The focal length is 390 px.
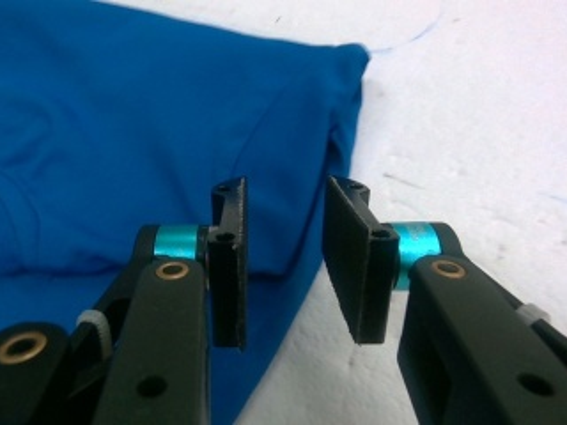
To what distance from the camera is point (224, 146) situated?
159mm

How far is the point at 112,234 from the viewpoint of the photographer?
136 mm

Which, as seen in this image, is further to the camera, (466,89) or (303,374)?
(466,89)

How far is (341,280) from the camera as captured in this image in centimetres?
9.4

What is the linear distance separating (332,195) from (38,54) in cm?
19.0

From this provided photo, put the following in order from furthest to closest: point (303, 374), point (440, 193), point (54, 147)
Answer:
point (54, 147) → point (440, 193) → point (303, 374)

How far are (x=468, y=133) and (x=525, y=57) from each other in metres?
0.052

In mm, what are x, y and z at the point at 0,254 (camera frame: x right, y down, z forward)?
(-104, 15, 132)

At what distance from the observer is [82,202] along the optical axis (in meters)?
0.148

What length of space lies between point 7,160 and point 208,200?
0.099 meters

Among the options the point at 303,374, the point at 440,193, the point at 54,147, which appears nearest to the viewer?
the point at 303,374

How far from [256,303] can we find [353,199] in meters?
0.045

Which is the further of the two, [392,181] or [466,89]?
[466,89]

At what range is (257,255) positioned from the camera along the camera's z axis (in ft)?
0.390

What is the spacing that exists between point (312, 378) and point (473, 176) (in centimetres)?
9.2

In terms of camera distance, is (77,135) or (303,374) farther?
(77,135)

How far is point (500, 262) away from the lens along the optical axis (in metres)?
0.128

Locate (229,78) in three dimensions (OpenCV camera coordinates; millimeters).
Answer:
(-25, -62, 177)

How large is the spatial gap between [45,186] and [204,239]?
112 mm

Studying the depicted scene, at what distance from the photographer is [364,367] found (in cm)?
11.5

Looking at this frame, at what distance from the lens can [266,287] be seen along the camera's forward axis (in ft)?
0.379

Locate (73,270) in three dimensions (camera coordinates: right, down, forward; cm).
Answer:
(-7.4, 2.0, 12.9)

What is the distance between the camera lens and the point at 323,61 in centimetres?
17.3
